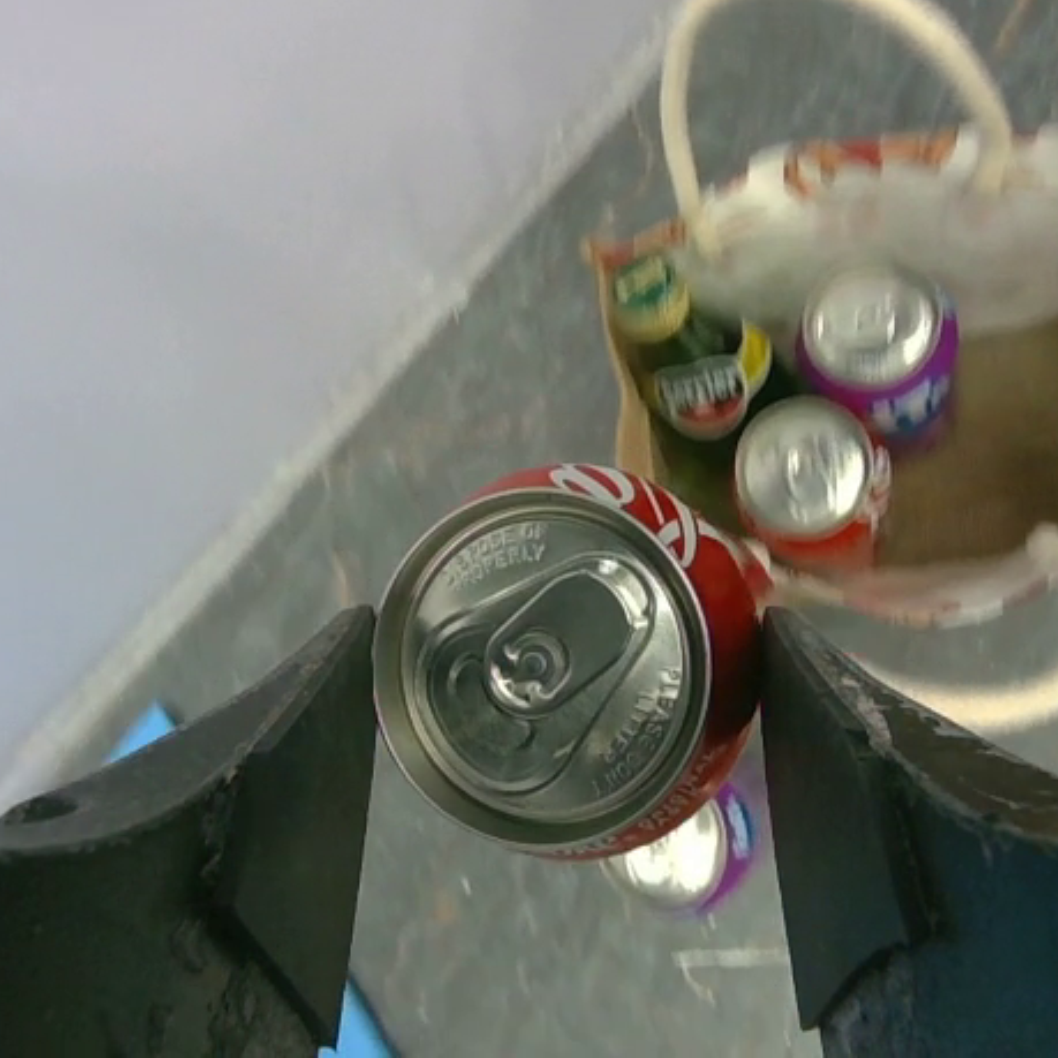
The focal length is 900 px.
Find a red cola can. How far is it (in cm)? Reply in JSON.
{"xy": [568, 648], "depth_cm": 13.5}
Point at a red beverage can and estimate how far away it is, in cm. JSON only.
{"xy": [810, 469], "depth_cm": 35.6}
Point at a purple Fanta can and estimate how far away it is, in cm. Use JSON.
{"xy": [877, 337], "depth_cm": 36.2}
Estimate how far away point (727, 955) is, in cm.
43.8
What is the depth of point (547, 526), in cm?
13.8
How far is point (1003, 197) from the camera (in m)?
0.346
